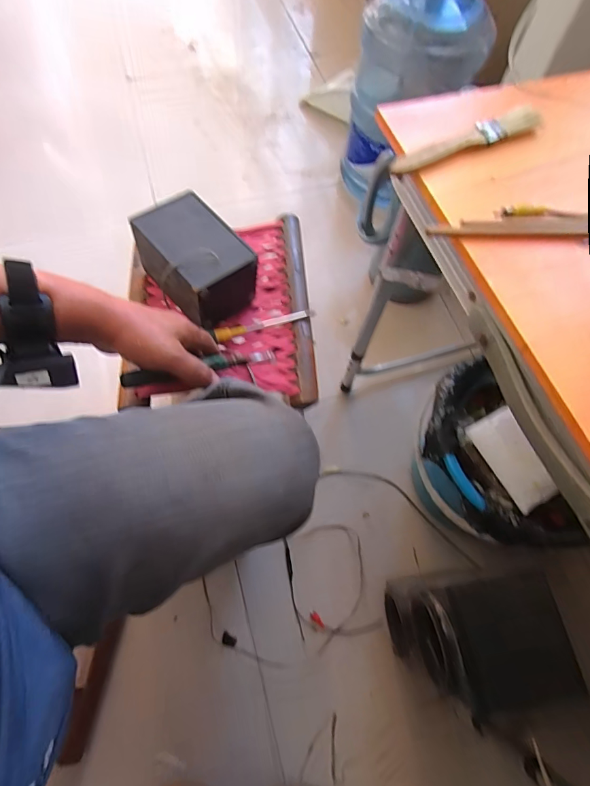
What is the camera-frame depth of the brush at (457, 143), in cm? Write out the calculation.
Edges: (390, 165), (540, 115)
Actual span across the line of sight ≈ 13.2 cm
Span in the image = √((540 - 390)² + (165 - 115)²) = 158 px
Focal length ≈ 400 px
Depth = focal length · actual span / span in the image = 400 · 13.2 / 158 = 33.4 cm
